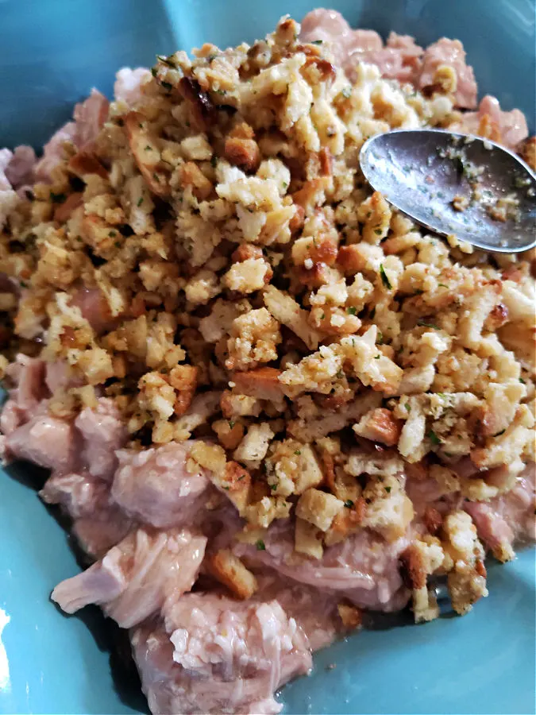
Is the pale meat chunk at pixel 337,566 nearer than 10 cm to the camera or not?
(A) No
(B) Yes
A
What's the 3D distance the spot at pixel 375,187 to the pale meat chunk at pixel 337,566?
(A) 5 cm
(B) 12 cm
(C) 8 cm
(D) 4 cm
B
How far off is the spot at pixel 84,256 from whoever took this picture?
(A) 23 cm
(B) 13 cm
A
